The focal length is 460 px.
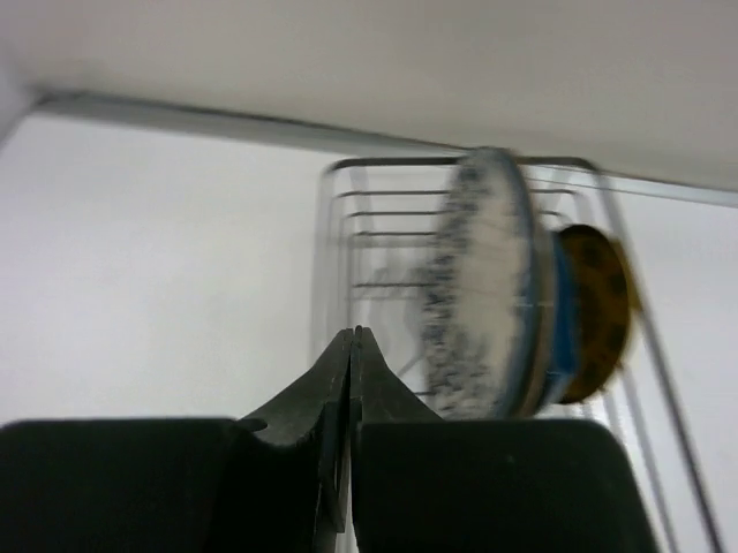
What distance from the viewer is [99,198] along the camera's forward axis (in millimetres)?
551

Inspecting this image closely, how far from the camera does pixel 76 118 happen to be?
61.5 centimetres

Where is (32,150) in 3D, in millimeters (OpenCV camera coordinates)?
(-445, -171, 592)

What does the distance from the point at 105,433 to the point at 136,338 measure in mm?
484

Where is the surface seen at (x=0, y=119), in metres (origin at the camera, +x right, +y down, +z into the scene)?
(-0.457, -0.198, 0.556)

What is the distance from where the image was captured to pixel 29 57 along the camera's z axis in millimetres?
584

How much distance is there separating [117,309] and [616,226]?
549 mm

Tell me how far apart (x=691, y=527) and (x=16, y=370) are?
2.056ft

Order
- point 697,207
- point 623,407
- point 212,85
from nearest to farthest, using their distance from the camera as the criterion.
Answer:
1. point 623,407
2. point 697,207
3. point 212,85

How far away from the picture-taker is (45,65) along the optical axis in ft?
1.938

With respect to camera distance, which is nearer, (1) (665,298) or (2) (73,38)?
(1) (665,298)

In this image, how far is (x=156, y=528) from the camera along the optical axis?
0.029 meters

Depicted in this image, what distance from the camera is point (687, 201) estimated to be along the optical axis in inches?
20.45

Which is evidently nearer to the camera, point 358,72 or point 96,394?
point 96,394

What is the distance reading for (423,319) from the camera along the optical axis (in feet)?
1.505

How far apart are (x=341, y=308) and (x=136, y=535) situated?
44.2 cm

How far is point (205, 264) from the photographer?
501mm
